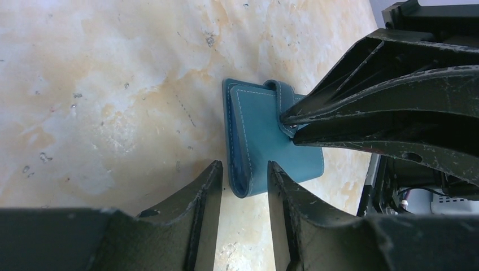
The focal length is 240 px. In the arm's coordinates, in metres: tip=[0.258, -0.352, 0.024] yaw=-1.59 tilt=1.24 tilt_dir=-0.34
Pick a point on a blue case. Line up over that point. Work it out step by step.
Blue case: at (260, 144)
Where the gripper would land: (236, 168)
Offset right in the picture ≈ 0.018 m
Offset up in the picture ≈ 0.016 m
Picture right, in the arm's axes = (cos(yaw), sin(yaw)) = (cos(-1.59), sin(-1.59)) = (-0.019, -1.000)
Picture up, in the arm's axes = (-sin(yaw), cos(yaw)) = (1.000, -0.019)
Move = offset right × picture right + offset up × picture up = 0.018 × (-0.019, -1.000) + 0.016 × (1.000, -0.019) = (0.016, -0.018) m
Target = tip + move = (0.258, -0.352) + (0.016, -0.018) = (0.274, -0.370) m
Length of the move = √(0.016² + (-0.018)²) = 0.024 m
Lined up to begin with (within 0.02 m)? 0.024 ≥ 0.02, so no
